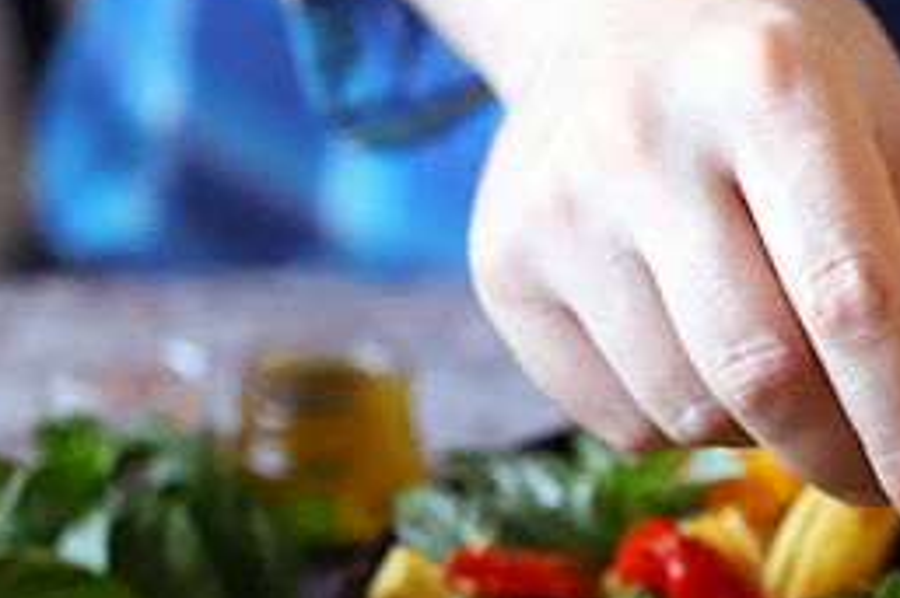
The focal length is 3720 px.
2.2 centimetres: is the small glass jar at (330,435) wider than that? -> Yes
